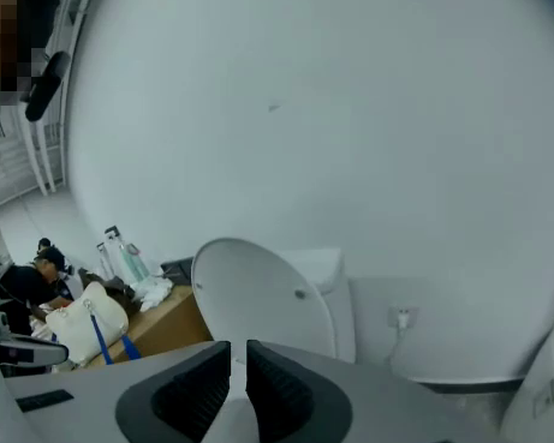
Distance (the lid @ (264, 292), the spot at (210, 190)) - 42.8 centimeters.
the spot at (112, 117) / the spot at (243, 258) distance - 118.2 centimeters.
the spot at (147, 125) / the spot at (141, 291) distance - 71.9 centimeters.
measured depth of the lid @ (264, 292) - 31.4 centimeters.
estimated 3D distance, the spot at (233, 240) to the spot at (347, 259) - 31.4 centimeters.
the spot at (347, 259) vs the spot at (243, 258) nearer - The spot at (243, 258).
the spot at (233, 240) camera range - 32.1 centimeters.
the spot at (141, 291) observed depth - 56.3 centimeters.
